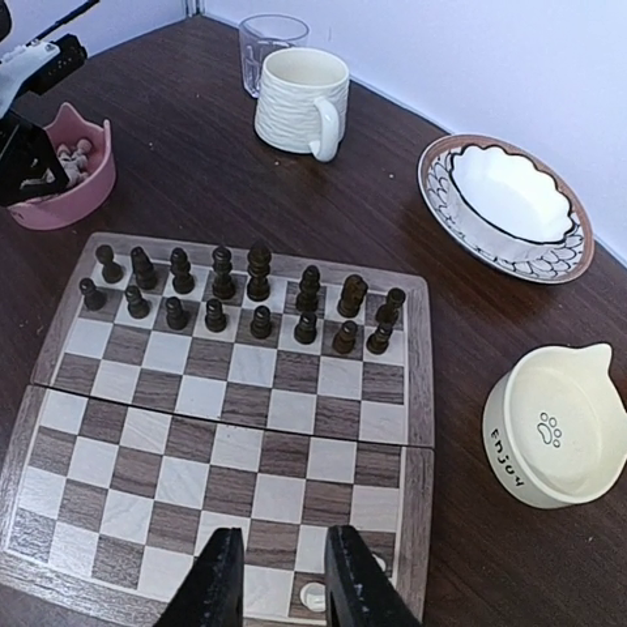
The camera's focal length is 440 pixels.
how much the gripper must go left-right, up-down and front-back for touching the pink bowl at pixel (58, 212)? Answer in a sentence.
Answer: The displacement from the fingertips to the pink bowl at pixel (58, 212) in the end-effector frame is 20.8 cm to the left, 2.1 cm up and 31.4 cm forward.
So is the board at pixel (160, 436) left of the fingers, or right of them? Answer in a sentence.
Answer: To center on the board at pixel (160, 436), the arm must translate left.
Would the gripper still be short of the board at pixel (160, 436) after advancing 6 cm in the direction it points? (yes/no)
Answer: yes
